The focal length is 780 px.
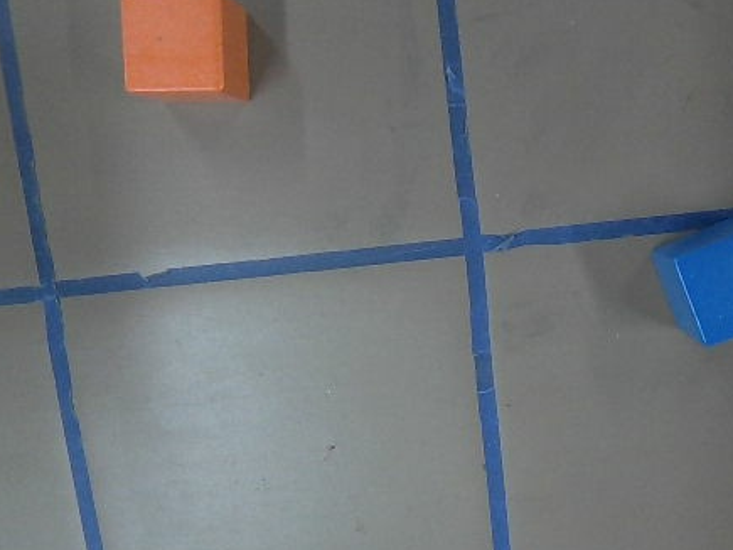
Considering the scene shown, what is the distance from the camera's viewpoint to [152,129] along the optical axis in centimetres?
45.1

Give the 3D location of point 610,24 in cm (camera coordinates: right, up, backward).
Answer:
(13.0, 13.3, -41.5)

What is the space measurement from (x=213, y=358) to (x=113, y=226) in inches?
3.65

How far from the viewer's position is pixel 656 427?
0.43 meters

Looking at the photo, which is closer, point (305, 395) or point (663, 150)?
point (663, 150)

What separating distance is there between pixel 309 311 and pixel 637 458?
0.682ft

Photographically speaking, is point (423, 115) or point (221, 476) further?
point (221, 476)

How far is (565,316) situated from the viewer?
434 mm

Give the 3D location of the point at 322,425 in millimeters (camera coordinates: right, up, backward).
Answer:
(-26, -88, -458)

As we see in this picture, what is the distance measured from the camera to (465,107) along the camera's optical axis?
429 mm

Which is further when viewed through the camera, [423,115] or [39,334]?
[39,334]

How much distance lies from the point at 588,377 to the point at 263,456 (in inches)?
7.69

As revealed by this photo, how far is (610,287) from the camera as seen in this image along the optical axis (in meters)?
0.43

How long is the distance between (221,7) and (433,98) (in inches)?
4.62

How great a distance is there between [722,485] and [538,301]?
0.15 metres

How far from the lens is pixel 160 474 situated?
0.47m

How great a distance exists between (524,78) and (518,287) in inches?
4.48

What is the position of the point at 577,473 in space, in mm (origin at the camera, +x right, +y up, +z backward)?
(122, -115, -443)

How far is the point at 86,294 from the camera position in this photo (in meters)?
0.47

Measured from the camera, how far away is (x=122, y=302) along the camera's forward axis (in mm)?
464

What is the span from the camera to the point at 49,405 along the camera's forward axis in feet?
1.56
